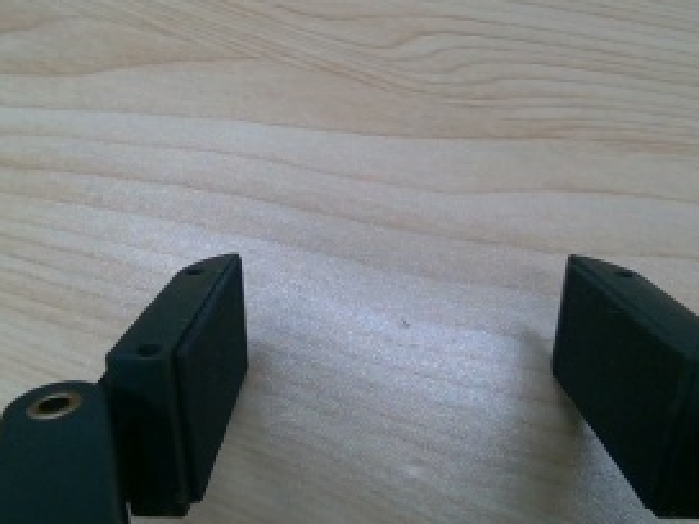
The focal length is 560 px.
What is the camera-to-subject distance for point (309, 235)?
0.124m

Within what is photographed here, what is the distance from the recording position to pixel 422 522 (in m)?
0.094

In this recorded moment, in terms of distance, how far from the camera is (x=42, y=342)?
111mm

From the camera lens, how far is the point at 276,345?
0.111 metres

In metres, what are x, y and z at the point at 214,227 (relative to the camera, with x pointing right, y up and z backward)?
(-0.030, 0.008, -0.125)

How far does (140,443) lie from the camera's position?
0.067m

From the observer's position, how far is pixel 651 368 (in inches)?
2.72

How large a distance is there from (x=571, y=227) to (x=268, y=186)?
0.070 m

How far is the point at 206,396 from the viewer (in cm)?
7.4

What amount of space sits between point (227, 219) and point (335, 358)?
0.134 ft

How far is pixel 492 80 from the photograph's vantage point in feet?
0.485

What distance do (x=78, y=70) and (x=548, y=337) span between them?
13.5 centimetres

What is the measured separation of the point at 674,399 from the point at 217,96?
122 mm

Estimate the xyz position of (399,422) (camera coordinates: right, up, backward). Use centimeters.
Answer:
(0.9, -3.0, -10.3)

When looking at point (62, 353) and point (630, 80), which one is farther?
point (630, 80)

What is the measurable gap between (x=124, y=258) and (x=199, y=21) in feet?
0.253

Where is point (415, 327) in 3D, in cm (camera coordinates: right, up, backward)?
(1.3, -1.3, -11.3)

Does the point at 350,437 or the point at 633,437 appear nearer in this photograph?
the point at 633,437

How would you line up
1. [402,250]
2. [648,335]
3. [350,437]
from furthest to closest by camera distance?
1. [402,250]
2. [350,437]
3. [648,335]

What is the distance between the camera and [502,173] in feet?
0.435

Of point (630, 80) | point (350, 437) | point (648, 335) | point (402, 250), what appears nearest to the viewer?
point (648, 335)

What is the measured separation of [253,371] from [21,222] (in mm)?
64

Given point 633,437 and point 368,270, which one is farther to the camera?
point 368,270
